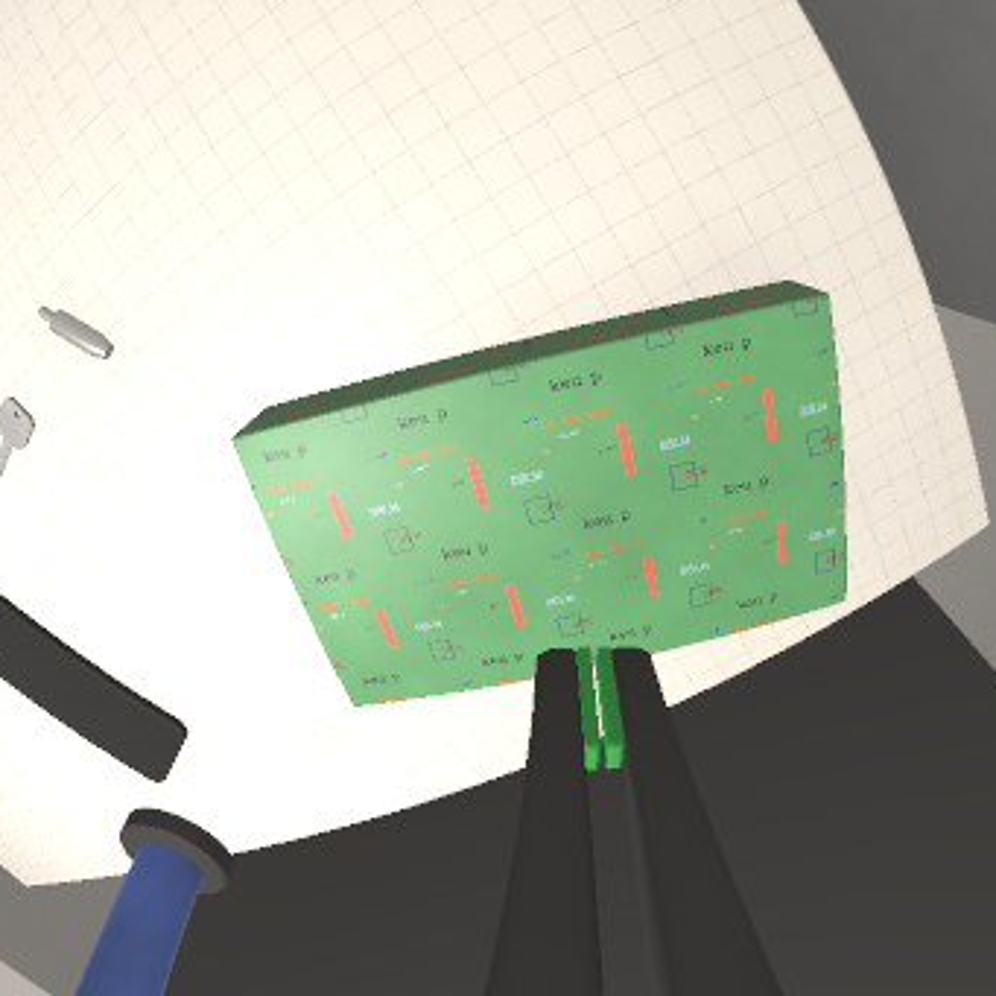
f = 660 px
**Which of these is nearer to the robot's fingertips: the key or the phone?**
The key

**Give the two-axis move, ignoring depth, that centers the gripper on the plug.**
8.4 inches to the left, 1.2 inches up

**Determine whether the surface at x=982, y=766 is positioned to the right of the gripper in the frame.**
Yep

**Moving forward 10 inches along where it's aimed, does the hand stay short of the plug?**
Nope

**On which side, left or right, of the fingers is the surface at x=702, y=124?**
Right

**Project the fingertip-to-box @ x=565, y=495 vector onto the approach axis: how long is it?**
5.1 inches

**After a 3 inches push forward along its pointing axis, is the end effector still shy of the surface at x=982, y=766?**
Yep

